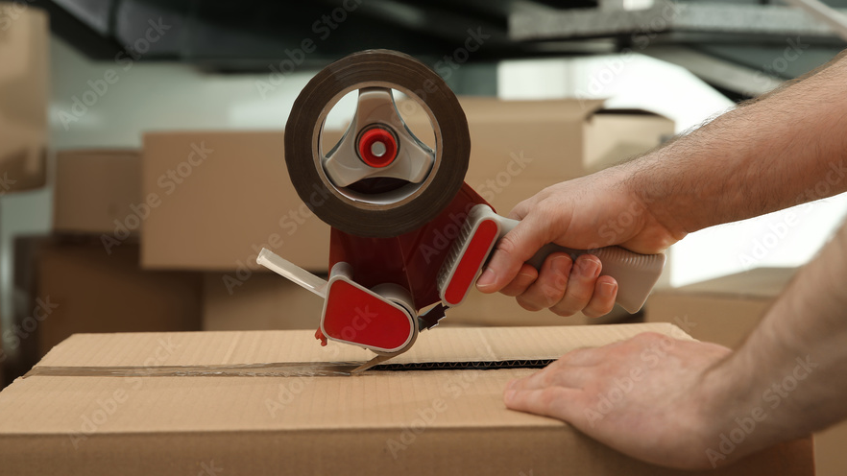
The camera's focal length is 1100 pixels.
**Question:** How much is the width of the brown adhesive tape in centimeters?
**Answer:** about 11 cm

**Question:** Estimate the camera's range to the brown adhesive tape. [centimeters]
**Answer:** about 64 cm

